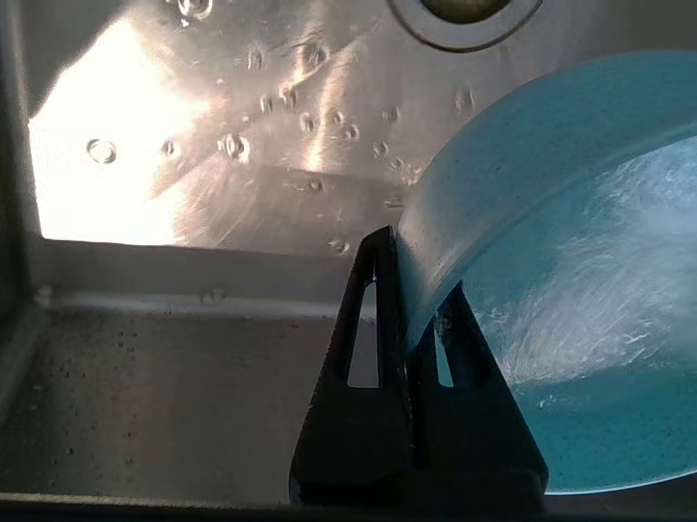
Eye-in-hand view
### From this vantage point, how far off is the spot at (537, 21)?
approx. 31.0 cm

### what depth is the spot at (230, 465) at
approx. 27.0 cm

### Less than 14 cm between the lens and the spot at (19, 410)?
no

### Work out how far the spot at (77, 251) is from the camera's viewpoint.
approx. 30.2 cm

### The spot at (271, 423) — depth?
approx. 29.8 cm

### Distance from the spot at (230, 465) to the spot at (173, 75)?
approx. 22.8 cm

